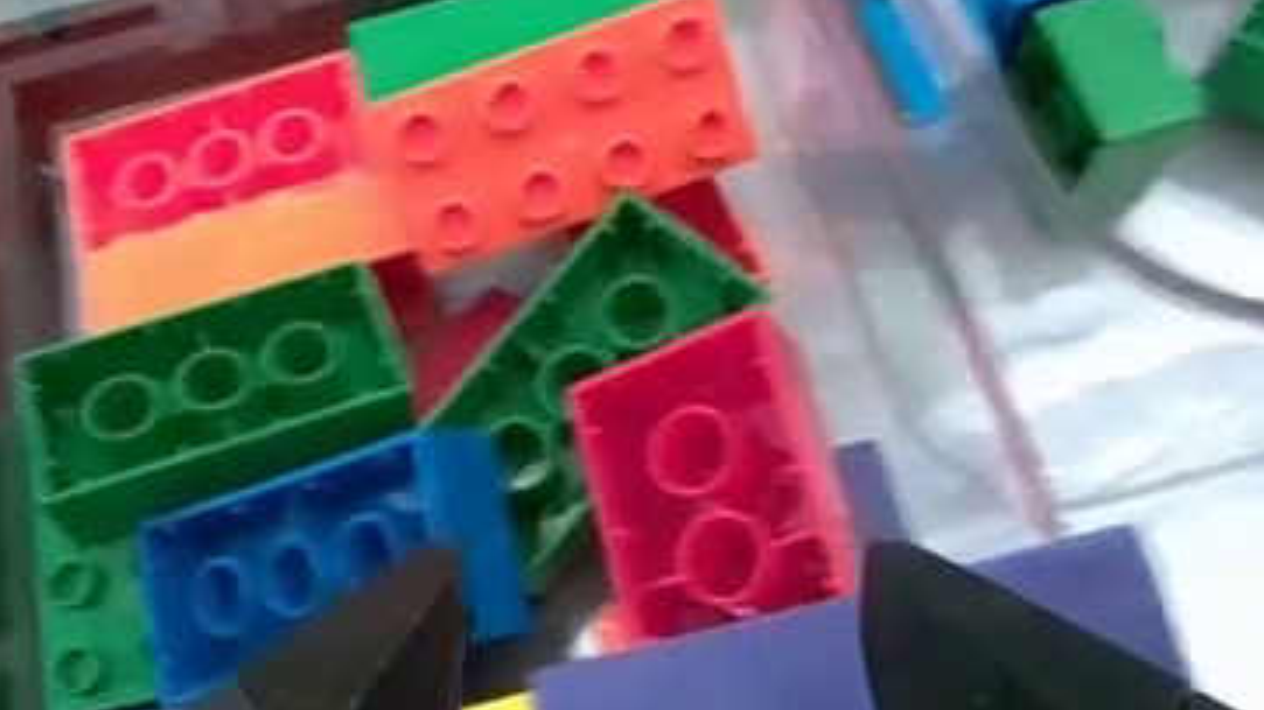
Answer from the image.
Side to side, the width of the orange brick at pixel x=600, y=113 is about 31 mm.
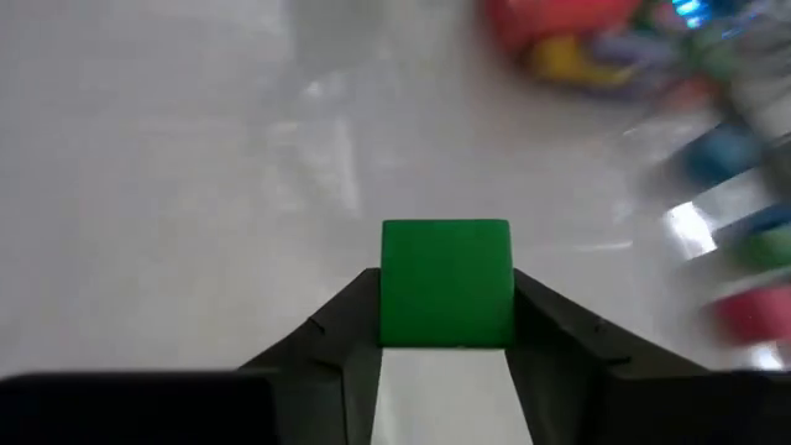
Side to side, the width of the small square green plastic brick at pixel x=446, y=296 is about 30 mm.
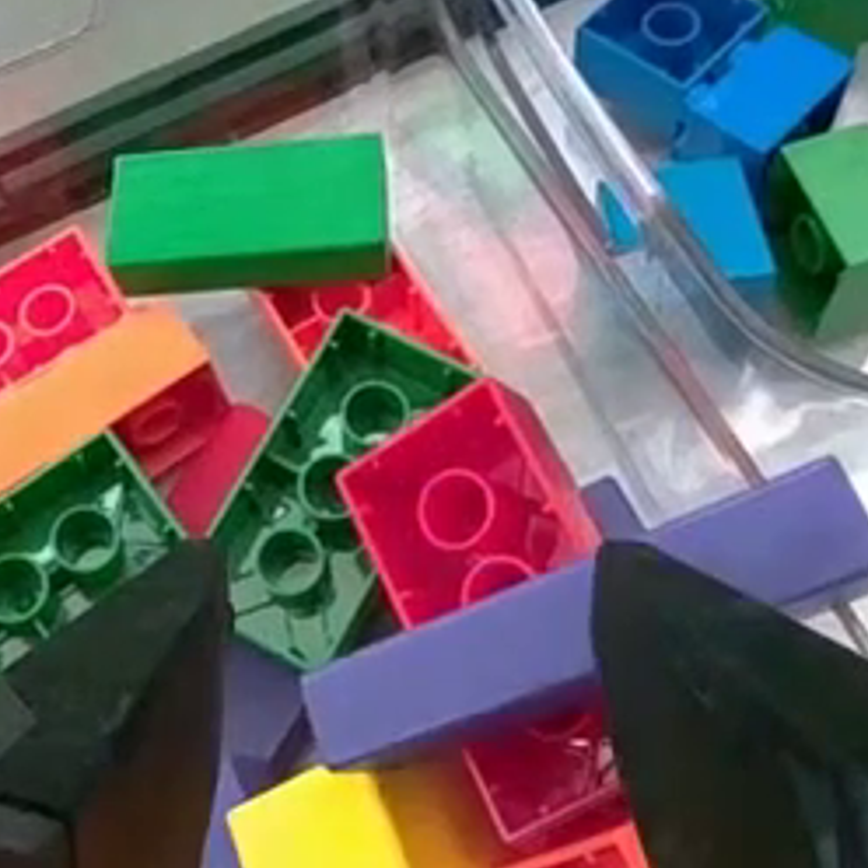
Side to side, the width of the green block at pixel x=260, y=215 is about 32 mm.
